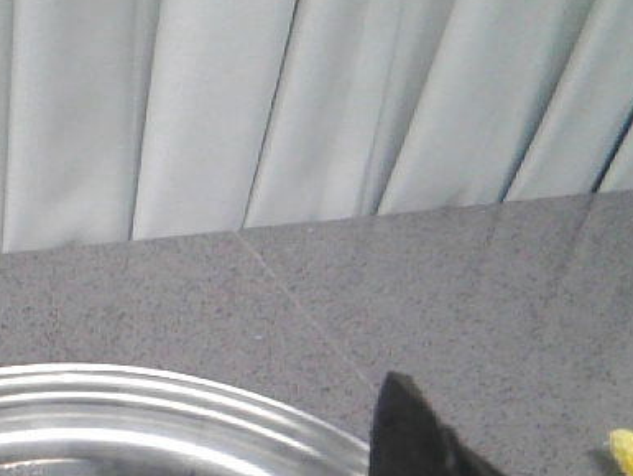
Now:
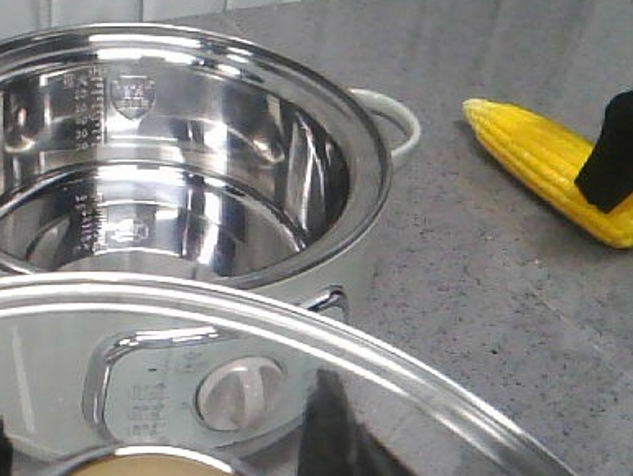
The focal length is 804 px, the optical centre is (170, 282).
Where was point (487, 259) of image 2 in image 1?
out of view
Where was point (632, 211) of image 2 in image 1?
out of view
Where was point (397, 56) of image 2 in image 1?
[480, 318]
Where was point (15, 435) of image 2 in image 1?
out of view
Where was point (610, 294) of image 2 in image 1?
out of view
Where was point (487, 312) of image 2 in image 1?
out of view
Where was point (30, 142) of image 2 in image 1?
out of view
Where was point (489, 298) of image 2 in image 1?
out of view
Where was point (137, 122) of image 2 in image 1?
out of view
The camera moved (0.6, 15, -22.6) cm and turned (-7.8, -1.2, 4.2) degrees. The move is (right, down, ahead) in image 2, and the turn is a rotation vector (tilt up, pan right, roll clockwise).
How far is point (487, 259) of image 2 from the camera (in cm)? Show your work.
In image 1: out of view, so can't triangulate
Estimated depth ≈ 54.8 cm
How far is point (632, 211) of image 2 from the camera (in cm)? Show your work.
In image 1: out of view, so can't triangulate
Estimated depth ≈ 54.0 cm
